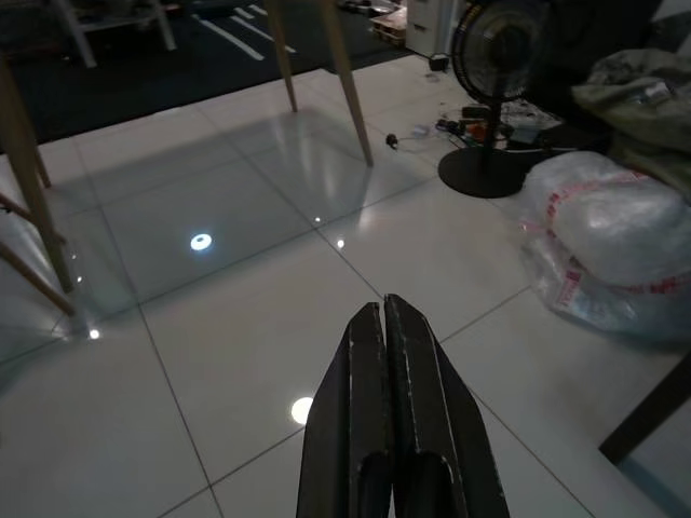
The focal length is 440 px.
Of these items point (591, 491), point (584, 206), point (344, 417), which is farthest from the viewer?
point (584, 206)

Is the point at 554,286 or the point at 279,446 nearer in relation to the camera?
the point at 279,446

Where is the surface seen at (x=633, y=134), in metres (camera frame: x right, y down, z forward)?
(0.683, -0.302, 1.049)

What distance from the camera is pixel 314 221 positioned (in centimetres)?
136.8

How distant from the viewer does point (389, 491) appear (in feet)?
0.214

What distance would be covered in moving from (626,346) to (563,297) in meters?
0.171

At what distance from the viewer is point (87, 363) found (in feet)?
3.337

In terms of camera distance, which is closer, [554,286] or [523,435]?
[523,435]

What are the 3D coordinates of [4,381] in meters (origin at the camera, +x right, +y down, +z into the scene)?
(-0.782, 0.277, 0.987)

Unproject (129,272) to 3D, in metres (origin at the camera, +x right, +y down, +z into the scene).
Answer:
(-0.628, 0.038, 1.241)

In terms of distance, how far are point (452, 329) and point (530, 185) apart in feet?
1.498

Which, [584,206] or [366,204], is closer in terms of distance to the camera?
[584,206]

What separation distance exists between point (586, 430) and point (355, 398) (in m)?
0.975

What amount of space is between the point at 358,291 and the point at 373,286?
4.2 centimetres

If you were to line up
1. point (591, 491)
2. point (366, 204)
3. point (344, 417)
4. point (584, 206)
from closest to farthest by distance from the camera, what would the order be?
point (344, 417), point (591, 491), point (584, 206), point (366, 204)

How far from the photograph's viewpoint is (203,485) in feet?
2.690

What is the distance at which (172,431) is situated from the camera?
0.894 meters

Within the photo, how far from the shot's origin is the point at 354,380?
80 mm

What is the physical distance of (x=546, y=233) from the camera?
1134 mm

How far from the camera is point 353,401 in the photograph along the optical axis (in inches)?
2.99

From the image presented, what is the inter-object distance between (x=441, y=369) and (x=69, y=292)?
1.360 metres

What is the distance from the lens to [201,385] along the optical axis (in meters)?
0.966

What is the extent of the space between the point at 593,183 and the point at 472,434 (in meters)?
1.136
